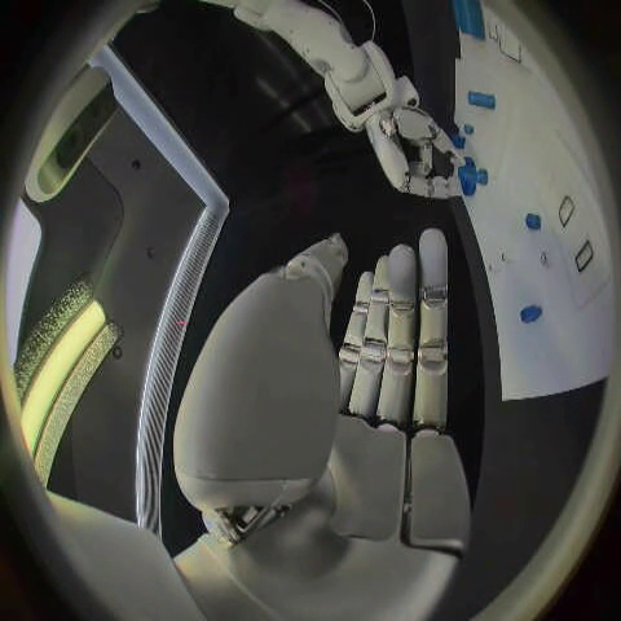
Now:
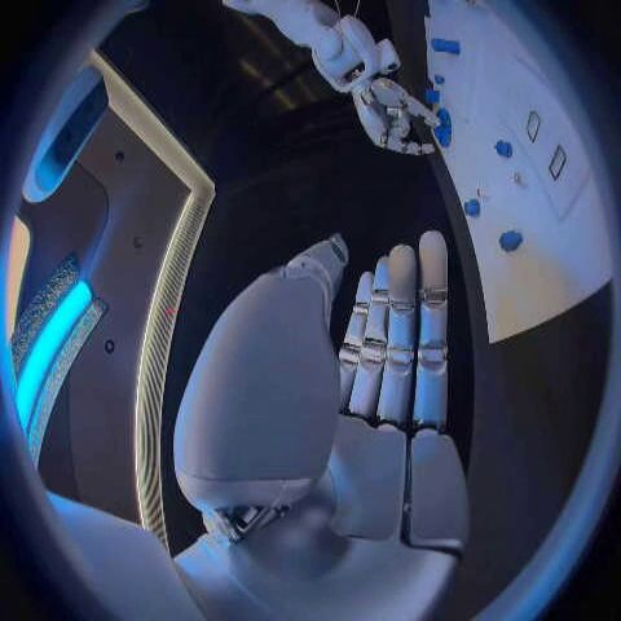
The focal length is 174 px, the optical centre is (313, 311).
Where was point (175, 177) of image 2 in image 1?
[190, 190]
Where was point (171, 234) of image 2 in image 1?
[184, 247]
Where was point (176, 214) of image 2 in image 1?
[190, 227]
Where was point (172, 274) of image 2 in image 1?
[183, 287]
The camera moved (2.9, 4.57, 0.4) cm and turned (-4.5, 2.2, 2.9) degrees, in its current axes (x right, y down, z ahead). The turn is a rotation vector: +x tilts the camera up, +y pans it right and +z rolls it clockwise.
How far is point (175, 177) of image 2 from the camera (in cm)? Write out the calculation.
Same point in image 1: (190, 190)
Lens distortion: too large to triangulate
Depth by eye ~ 112.3 cm
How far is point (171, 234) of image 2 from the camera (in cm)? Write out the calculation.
Same point in image 1: (184, 247)
Lens distortion: too large to triangulate
Depth by eye ~ 115.8 cm
